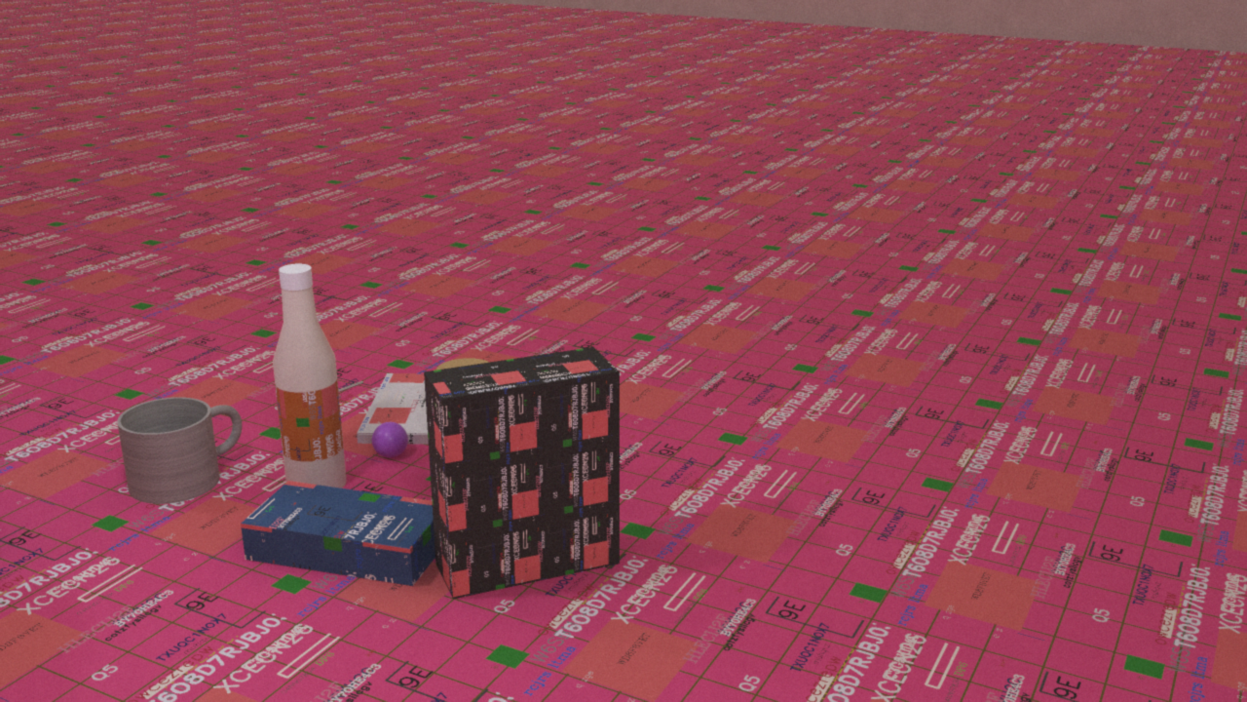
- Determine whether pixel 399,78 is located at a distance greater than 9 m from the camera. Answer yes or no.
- no
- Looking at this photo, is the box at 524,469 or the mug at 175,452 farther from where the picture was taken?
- the mug
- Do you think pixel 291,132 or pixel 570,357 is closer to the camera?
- pixel 570,357
